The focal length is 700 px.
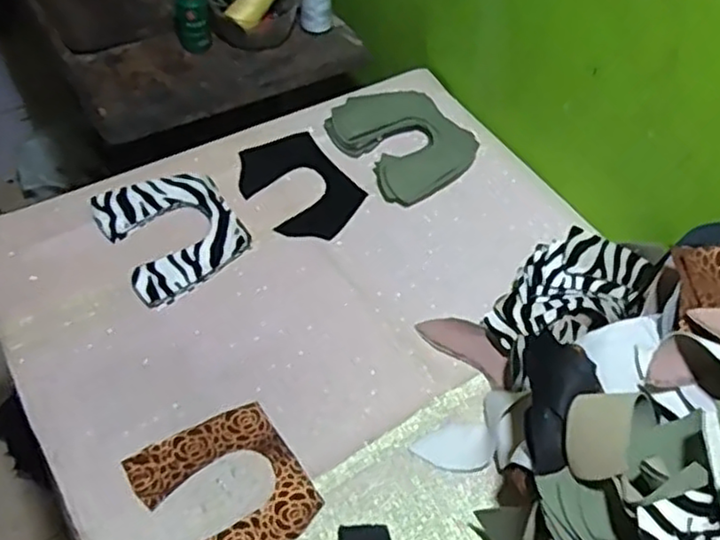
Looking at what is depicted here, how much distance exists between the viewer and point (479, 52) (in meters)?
0.86

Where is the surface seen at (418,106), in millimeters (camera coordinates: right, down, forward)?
(75, -206, 873)

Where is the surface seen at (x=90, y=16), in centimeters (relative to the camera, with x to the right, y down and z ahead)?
(-41.1, -39.0, 108.4)

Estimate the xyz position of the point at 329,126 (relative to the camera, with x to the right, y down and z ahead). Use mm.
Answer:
(-36, -177, 858)

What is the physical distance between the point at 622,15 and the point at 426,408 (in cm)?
41.3

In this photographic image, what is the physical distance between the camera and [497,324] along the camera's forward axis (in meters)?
0.68

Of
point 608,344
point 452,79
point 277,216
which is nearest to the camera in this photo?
point 608,344

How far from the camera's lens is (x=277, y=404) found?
2.167 ft

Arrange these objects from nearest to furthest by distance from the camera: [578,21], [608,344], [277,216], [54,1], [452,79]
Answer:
1. [608,344]
2. [578,21]
3. [277,216]
4. [452,79]
5. [54,1]

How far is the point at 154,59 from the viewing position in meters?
0.97

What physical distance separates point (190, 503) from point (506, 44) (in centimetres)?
59.6

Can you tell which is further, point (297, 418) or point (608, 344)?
point (297, 418)

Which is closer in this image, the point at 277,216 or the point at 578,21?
the point at 578,21

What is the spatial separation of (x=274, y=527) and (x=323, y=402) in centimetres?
12.0

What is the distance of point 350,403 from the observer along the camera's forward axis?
66.2 centimetres

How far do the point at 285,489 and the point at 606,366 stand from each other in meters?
0.29

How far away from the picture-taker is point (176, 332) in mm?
708

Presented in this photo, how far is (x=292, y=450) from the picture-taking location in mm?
633

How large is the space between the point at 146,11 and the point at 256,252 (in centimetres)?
44.6

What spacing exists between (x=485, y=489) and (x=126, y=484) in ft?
1.00

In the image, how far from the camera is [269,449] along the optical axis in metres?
0.63

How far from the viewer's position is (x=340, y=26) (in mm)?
1009

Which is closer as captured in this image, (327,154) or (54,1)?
(327,154)
